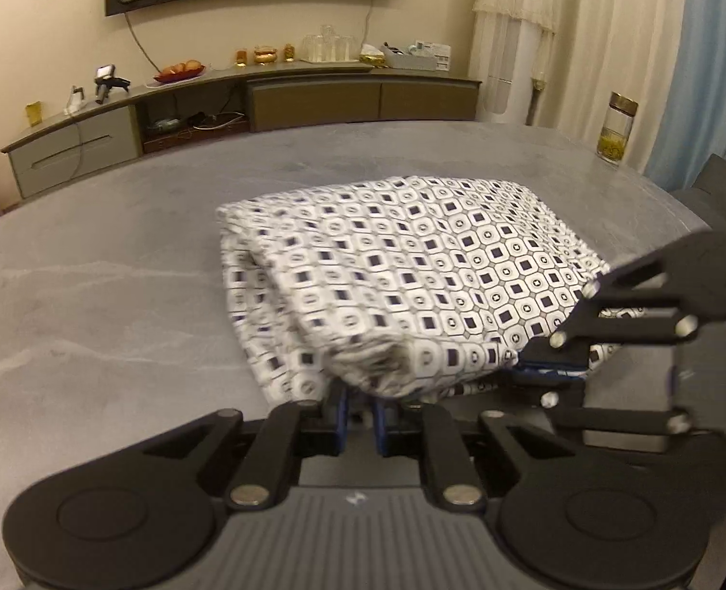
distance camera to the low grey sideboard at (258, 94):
1.236 meters
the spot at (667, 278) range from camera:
0.113 meters
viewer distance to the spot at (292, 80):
1.272 meters
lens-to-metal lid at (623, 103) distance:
0.518 meters
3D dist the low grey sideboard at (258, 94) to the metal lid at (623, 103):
1.259 meters
